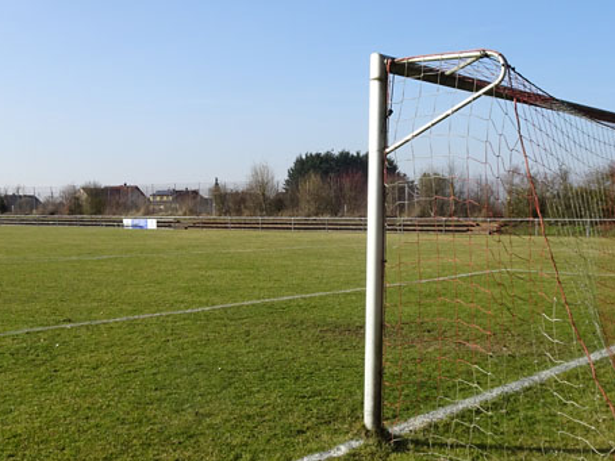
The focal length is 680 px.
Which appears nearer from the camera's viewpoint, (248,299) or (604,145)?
(604,145)

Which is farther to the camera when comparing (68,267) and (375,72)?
(68,267)

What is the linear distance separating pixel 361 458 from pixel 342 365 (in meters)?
2.12

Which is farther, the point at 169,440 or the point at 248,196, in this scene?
the point at 248,196

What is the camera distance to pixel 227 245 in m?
23.7

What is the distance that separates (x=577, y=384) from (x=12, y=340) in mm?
5170

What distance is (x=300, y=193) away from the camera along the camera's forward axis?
165 feet

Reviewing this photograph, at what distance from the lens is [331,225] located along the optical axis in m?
41.6

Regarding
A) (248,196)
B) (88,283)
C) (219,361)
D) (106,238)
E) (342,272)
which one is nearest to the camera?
(219,361)

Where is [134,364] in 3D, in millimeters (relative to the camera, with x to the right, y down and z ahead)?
(-1421, 1108, 5658)

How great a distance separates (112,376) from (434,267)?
10.7 metres

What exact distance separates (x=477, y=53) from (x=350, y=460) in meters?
2.26

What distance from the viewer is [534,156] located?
405 centimetres

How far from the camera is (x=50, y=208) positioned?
206ft

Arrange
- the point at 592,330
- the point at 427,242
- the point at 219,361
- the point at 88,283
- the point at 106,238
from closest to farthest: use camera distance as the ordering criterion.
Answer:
the point at 219,361 → the point at 592,330 → the point at 88,283 → the point at 427,242 → the point at 106,238

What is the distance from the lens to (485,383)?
504cm

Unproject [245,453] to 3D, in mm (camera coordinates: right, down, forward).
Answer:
(-327, 1187, 3599)

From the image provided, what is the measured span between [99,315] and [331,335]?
300 cm

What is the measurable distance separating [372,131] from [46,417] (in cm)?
264

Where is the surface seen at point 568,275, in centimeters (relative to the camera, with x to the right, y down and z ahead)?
(491, 84, 1253)

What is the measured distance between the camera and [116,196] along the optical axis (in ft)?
199

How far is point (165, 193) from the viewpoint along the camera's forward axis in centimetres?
7137

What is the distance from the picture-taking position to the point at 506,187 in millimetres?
4469
